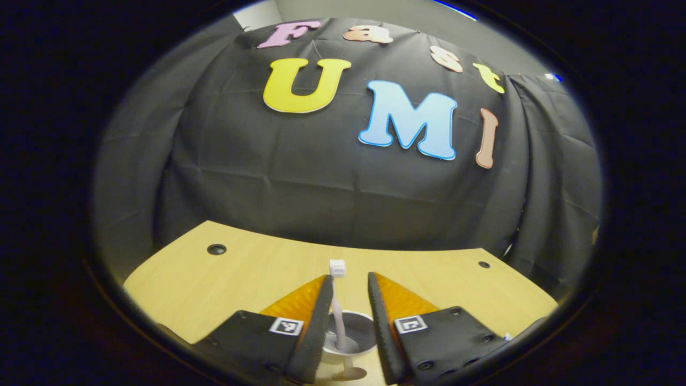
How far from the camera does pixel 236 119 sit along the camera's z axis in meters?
0.496

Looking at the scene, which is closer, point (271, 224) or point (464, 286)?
point (464, 286)

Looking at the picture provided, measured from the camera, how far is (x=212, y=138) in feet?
1.619

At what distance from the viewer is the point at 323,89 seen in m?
0.516

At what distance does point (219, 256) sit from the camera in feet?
1.067

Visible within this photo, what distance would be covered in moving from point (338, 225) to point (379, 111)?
487 mm

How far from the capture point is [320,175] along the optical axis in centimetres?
56.1

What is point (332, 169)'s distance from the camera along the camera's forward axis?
0.562m

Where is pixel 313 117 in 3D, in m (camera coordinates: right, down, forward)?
(-0.105, -0.316, 0.533)

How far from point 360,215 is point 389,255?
0.610ft

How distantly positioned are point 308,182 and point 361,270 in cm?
35.4

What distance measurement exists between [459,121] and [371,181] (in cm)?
51.5

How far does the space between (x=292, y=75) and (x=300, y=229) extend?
0.681 metres

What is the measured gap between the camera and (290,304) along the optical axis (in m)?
0.077

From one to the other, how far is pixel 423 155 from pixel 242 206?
70.9 cm

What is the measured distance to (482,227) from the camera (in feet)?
2.089

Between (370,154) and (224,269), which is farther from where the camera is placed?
(370,154)

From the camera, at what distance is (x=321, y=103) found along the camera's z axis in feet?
1.731

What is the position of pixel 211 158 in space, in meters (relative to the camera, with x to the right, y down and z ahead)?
(-0.515, -0.171, 0.508)

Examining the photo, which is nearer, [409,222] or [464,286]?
[464,286]

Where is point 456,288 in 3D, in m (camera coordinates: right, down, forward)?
(0.292, 0.267, 0.313)
